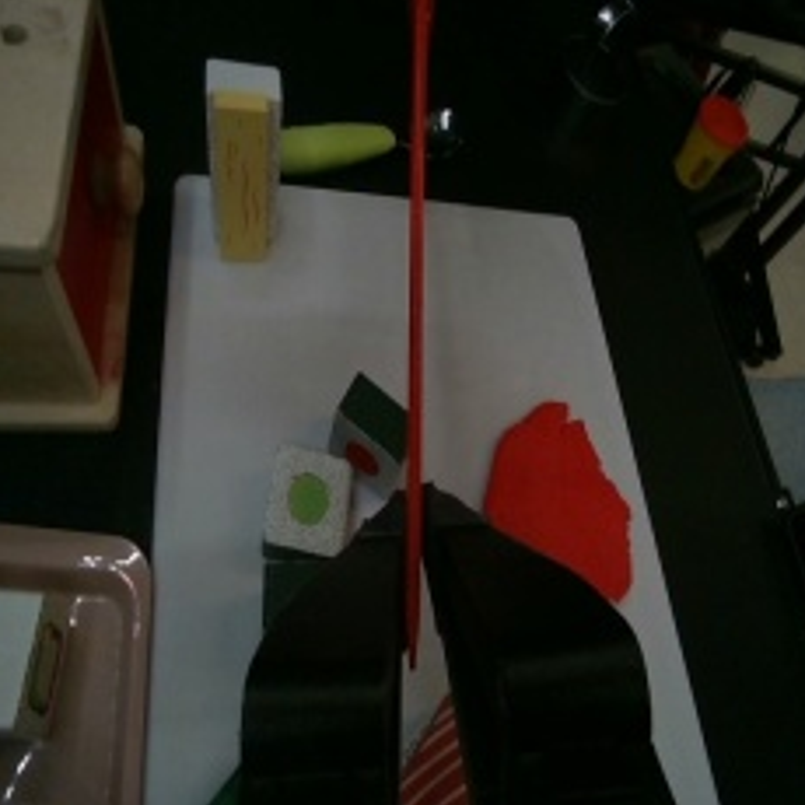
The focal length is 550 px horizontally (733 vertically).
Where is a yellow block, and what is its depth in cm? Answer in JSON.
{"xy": [239, 124], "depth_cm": 26.2}
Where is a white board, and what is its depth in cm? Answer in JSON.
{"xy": [264, 355], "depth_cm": 30.2}
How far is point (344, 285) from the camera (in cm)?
33.1
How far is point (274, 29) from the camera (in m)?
0.392
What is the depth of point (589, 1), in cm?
50.6
